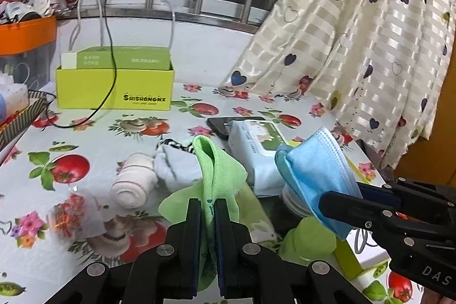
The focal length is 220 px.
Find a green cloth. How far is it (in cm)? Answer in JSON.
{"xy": [215, 170], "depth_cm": 12.1}
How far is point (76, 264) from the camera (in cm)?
18.7
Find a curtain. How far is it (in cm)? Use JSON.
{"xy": [370, 32], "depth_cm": 50.5}
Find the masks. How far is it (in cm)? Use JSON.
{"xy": [315, 174], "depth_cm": 13.0}
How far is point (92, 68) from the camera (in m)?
0.407
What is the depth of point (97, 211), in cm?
22.7
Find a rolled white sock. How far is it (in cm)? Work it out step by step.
Location: (133, 185)
Edge pixels: (118, 172), (152, 191)
Size in pixels = √((152 - 118)² + (191 - 172)²) = 39 px
True size ≈ 4.6 cm
Depth = focal length × true size / size in pixels = 220 × 4.6 / 39 = 25.9 cm
